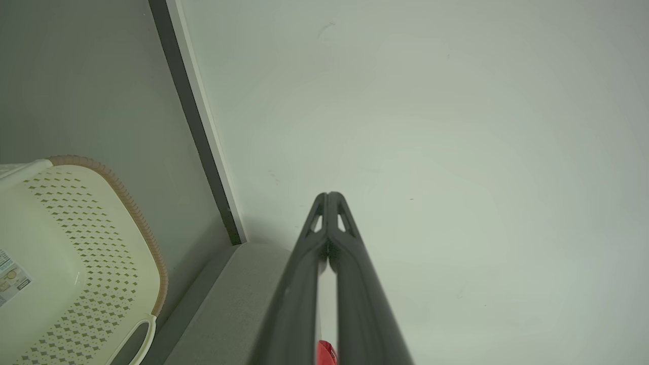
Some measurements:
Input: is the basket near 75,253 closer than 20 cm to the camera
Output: no
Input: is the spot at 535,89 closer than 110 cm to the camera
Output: yes
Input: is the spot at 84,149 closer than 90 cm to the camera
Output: yes
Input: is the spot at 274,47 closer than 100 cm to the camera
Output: yes
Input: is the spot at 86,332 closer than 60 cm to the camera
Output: yes
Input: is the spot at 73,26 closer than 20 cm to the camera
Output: no
